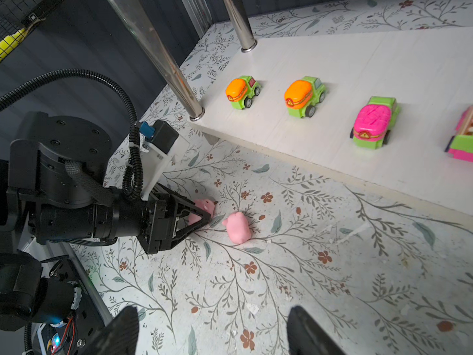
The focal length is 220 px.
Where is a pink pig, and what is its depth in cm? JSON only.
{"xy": [236, 223], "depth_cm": 29.5}
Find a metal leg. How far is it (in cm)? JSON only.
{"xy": [153, 45], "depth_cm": 29.0}
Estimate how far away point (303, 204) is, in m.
0.291
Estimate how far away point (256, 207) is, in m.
0.322
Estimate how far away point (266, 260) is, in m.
0.279
